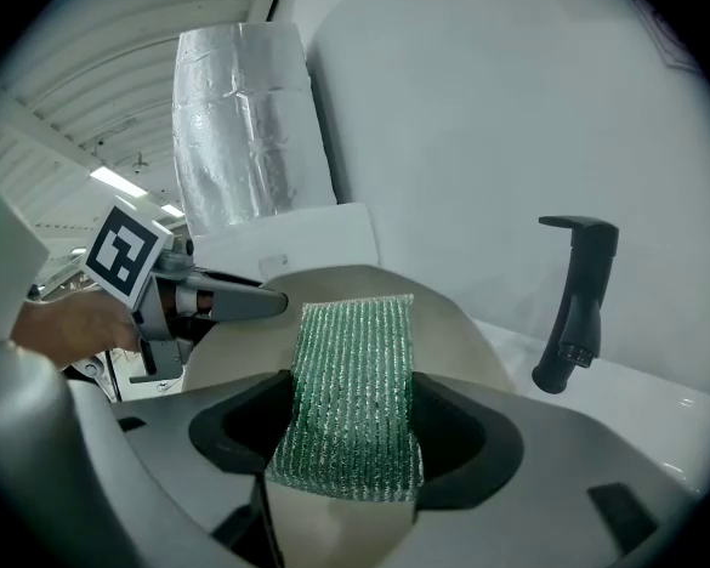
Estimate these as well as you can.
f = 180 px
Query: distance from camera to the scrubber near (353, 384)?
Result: 8.9 centimeters
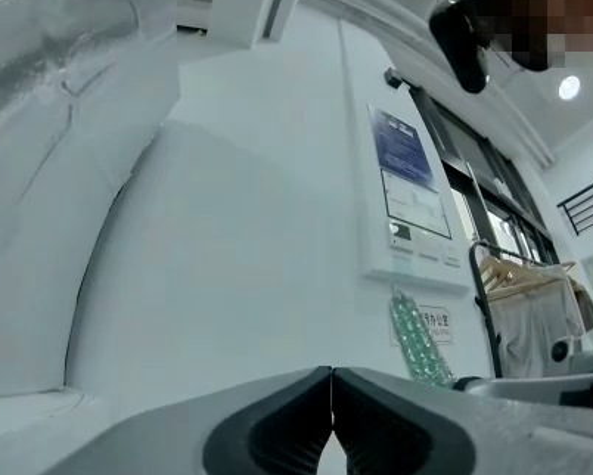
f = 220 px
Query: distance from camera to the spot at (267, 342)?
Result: 40.1 centimeters
